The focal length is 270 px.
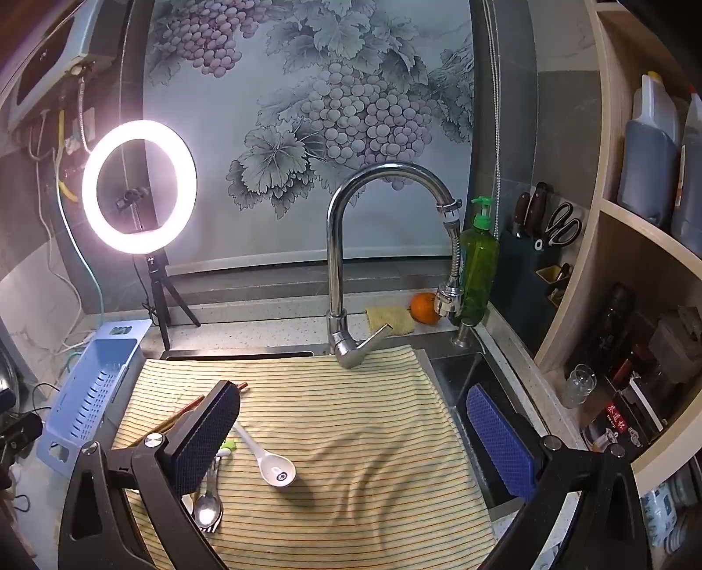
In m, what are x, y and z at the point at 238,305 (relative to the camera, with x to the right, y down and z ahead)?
(-0.257, 0.000, 0.575)

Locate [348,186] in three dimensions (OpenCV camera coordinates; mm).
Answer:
(-6, -154, 326)

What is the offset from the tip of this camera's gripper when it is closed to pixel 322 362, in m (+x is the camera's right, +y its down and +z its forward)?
(-0.052, 0.059, 0.318)

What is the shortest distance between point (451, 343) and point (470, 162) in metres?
0.412

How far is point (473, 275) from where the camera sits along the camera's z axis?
49.9cm

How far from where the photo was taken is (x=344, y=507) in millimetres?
246

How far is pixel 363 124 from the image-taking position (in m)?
0.457

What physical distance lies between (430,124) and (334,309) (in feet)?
1.429

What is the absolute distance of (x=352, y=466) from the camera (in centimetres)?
29.3

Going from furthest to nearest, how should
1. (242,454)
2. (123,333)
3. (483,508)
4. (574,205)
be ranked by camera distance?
(123,333) > (574,205) > (242,454) > (483,508)

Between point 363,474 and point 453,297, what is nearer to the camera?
point 363,474

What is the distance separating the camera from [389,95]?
0.424 m

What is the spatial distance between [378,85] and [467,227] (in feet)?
1.280

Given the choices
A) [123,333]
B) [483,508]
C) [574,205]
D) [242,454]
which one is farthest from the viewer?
[123,333]

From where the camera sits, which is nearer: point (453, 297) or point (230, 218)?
point (453, 297)

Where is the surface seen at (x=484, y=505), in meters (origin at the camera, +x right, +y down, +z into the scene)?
(0.157, 0.240, 0.231)

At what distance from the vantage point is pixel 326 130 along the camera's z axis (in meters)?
0.457

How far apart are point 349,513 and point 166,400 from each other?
0.342 meters

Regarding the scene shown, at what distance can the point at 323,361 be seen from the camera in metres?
0.449

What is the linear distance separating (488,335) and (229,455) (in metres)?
0.545

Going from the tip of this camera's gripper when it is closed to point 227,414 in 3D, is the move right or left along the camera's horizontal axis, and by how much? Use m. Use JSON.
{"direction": "left", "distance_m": 0.051}

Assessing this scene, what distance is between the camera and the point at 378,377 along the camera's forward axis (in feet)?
1.366

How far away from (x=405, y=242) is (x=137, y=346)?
62.3 centimetres

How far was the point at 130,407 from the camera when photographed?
0.330 metres

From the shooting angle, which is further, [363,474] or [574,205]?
[574,205]

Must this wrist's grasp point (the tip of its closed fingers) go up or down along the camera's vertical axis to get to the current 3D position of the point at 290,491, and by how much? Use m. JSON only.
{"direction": "down", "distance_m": 0.185}

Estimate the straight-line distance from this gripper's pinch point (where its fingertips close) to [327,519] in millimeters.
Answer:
229
